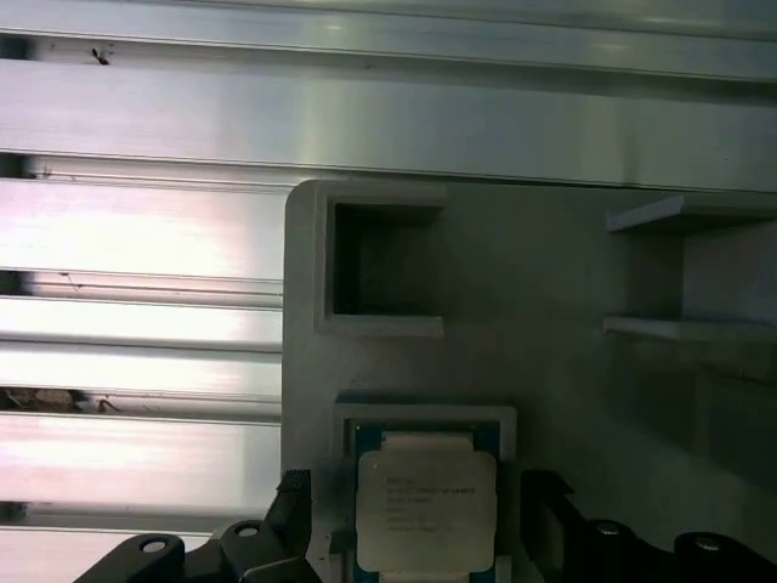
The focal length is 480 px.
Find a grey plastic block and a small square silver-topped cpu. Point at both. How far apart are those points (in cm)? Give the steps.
Grey plastic block: at (548, 267), depth ≈ 15.9 cm
Small square silver-topped cpu: at (426, 498), depth ≈ 14.6 cm
Offset in the image plane ≈ 8.2 cm
Depth offset = 15.9 - 14.6 = 1.3 cm
Total distance = √(offset in the image plane² + depth offset²) = √(8.2² + 1.3²) = 8.3 cm
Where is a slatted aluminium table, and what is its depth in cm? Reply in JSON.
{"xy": [145, 231], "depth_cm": 16.3}
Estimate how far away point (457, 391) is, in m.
0.159
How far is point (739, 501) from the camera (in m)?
0.165
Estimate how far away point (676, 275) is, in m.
0.160
